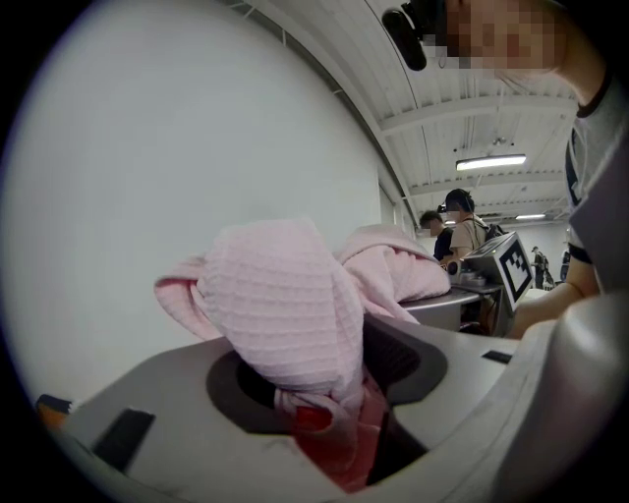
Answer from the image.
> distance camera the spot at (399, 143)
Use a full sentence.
The spot at (399, 143) sits 1.61 metres from the camera.
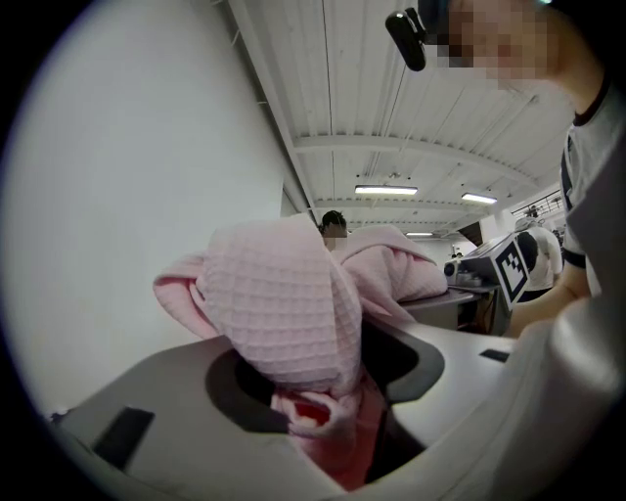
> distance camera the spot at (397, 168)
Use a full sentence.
The spot at (397, 168) sits 2.09 metres from the camera.
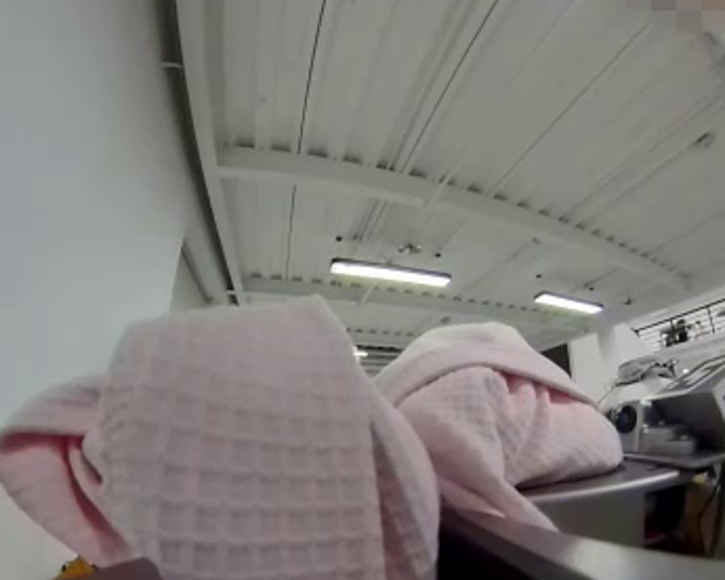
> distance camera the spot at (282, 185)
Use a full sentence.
The spot at (282, 185) sits 2.25 metres from the camera.
